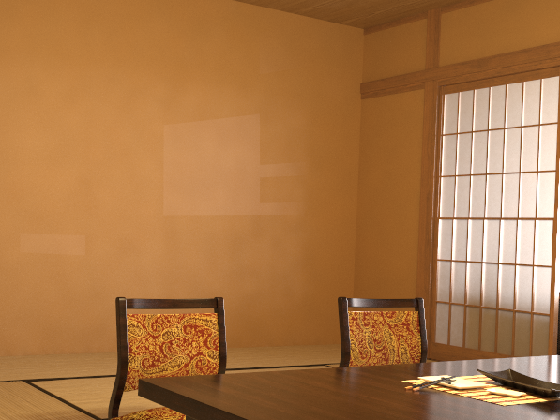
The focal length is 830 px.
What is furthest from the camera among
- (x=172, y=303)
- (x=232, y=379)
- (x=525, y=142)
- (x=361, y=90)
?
(x=525, y=142)

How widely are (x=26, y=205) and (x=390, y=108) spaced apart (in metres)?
2.87

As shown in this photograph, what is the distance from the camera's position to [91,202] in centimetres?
534

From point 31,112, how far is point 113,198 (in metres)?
0.77

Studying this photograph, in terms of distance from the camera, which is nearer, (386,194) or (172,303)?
(172,303)

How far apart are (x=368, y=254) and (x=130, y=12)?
2.58 metres

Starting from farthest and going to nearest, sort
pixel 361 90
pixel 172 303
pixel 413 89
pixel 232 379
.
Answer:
pixel 361 90
pixel 413 89
pixel 172 303
pixel 232 379

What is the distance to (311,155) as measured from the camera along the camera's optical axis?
6.42m

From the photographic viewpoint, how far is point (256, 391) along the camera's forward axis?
2.38 metres

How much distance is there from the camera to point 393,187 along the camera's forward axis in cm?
636

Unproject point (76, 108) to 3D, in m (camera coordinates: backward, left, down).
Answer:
(-5.28, 1.31, -0.66)

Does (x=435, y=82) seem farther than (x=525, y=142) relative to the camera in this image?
No

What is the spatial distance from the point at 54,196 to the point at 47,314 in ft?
2.47

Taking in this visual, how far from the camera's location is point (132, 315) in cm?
317

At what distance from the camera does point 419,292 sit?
19.9ft

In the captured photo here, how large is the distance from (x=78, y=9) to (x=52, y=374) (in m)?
2.35

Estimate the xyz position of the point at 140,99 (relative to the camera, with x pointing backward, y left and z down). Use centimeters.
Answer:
(-555, 94, -74)

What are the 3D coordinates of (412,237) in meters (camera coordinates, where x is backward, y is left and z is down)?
(-6.18, -0.96, 0.20)

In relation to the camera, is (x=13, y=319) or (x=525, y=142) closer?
(x=13, y=319)

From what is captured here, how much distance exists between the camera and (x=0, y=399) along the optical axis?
3720 millimetres

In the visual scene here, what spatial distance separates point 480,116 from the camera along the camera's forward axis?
9.39 m

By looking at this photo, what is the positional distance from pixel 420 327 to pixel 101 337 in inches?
90.2

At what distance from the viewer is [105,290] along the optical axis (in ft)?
17.7
